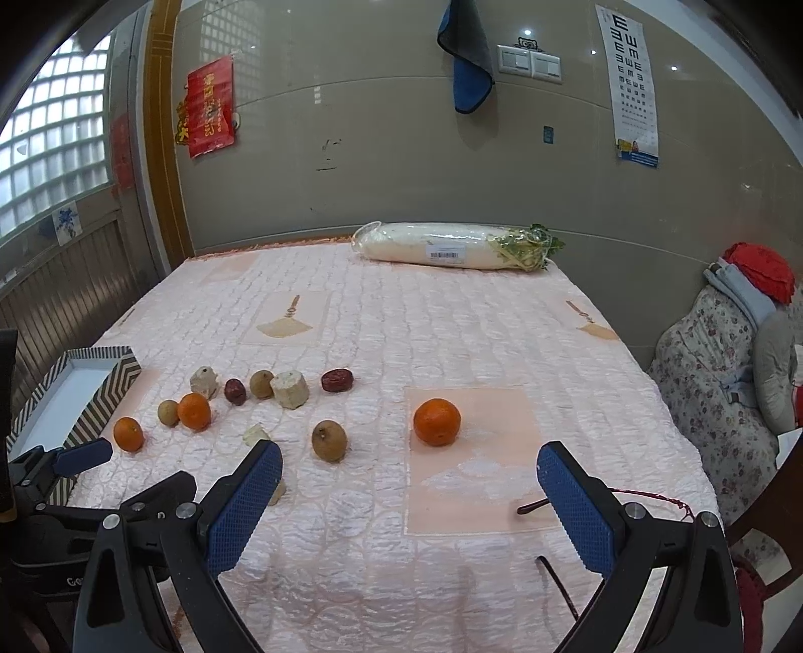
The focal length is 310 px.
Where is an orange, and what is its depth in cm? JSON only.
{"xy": [436, 420], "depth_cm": 20.9}
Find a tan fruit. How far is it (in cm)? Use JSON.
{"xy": [330, 440], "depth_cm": 20.5}
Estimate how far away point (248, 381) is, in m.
0.283
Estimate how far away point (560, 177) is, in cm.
64.1
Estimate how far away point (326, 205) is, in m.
0.713
